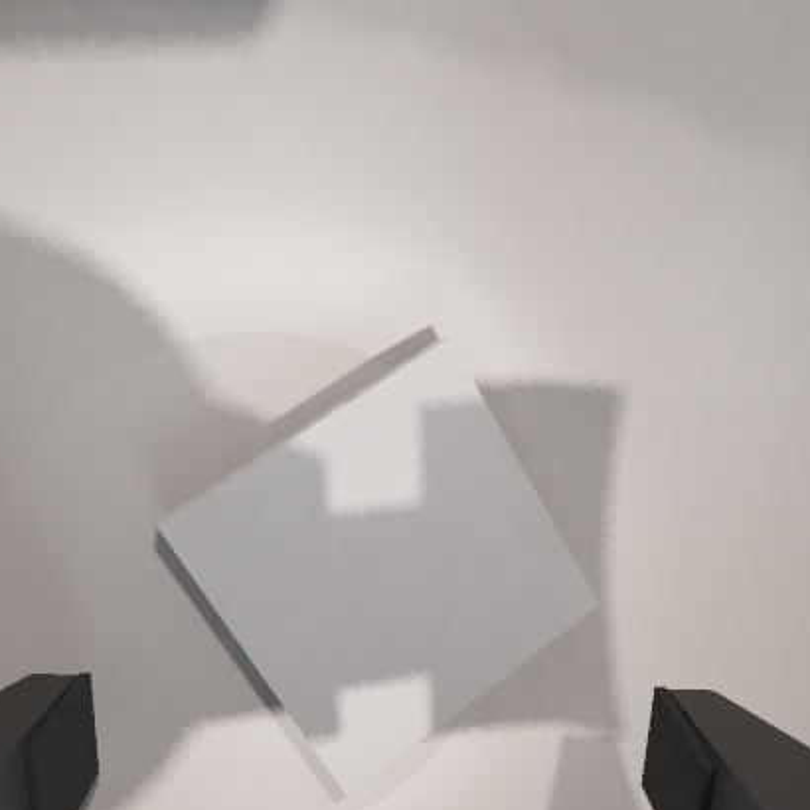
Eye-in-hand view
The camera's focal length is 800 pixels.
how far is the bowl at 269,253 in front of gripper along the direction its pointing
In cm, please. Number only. 2.3
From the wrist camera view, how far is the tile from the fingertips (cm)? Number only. 2.3
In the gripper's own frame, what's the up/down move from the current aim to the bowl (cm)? up 6.0
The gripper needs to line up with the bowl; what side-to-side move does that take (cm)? left 1.4
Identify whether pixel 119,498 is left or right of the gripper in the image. left
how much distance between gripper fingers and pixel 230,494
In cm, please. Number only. 3.6
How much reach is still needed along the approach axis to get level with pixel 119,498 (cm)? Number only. 1.3
